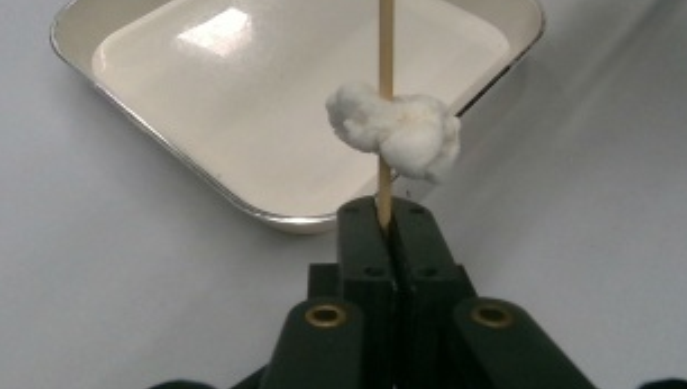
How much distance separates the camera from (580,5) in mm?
228

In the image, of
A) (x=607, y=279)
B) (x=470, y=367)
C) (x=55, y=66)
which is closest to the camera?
(x=470, y=367)

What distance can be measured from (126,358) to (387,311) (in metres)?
0.089

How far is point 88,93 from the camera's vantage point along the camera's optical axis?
188 millimetres

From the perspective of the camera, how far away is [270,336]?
0.134m

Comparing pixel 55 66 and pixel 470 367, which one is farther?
pixel 55 66

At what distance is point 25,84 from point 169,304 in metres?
0.118

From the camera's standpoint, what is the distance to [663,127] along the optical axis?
0.184 m

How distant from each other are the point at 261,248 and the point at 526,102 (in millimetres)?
116

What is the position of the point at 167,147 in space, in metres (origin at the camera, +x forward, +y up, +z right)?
(0.150, 0.014, -0.055)

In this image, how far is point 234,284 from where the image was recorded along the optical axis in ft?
0.469

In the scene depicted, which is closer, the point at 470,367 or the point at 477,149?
the point at 470,367

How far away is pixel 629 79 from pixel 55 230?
22.0 centimetres

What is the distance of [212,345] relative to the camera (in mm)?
132

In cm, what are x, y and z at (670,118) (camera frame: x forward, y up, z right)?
(18.8, 2.9, 12.4)

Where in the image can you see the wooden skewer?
[387,75]

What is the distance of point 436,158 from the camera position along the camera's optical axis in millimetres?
79

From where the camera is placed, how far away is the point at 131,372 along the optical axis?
5.01 inches
